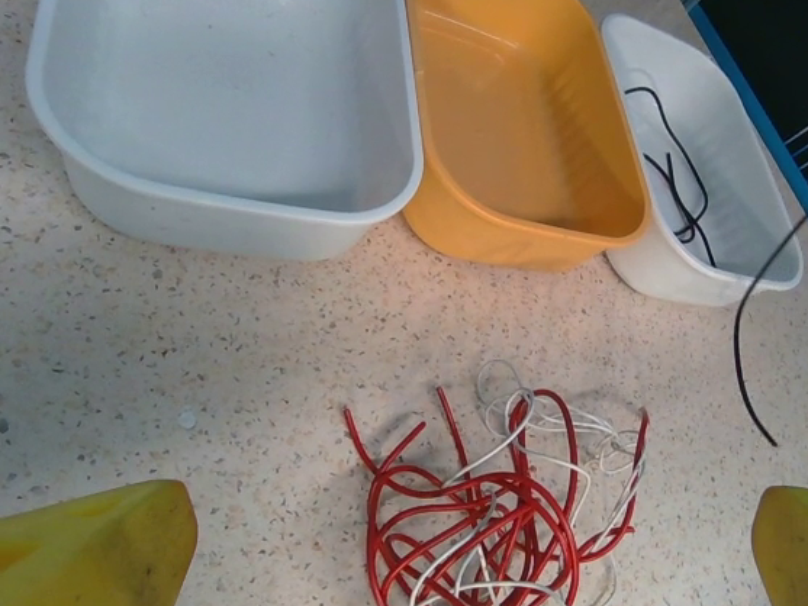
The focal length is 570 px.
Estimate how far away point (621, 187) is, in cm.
38.1
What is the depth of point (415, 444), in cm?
29.1
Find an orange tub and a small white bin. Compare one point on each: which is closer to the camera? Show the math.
Orange tub: pixel (533, 181), depth ≈ 41.5 cm
Small white bin: pixel (224, 105), depth ≈ 31.6 cm
Depths: 31.6 < 41.5
Closer to the camera: small white bin
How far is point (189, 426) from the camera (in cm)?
24.3
